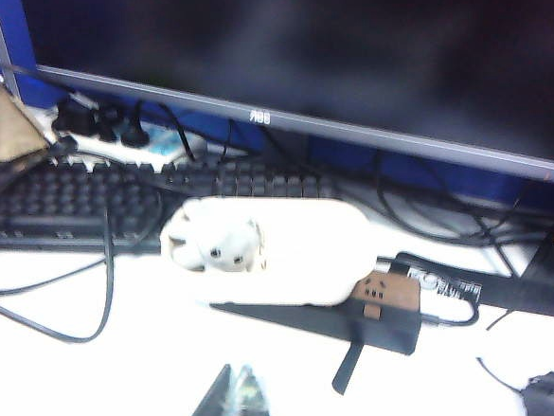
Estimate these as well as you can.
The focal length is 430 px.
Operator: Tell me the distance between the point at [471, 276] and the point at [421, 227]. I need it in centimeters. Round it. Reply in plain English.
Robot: distance from the point at [471, 276] to the point at [421, 227] is roughly 9 centimeters
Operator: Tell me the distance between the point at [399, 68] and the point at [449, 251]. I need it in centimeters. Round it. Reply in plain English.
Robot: distance from the point at [399, 68] to the point at [449, 251] is roughly 23 centimeters
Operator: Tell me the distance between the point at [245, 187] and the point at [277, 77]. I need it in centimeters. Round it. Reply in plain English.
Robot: distance from the point at [245, 187] to the point at [277, 77] is roughly 14 centimeters
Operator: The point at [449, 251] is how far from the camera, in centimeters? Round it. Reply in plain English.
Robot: Along the camera's viewing axis, the point at [449, 251] is 51 centimeters out.
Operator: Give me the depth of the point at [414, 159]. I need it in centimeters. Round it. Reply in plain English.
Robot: The estimated depth of the point at [414, 159] from the camera is 61 centimeters.
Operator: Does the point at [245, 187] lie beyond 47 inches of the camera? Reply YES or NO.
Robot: NO.
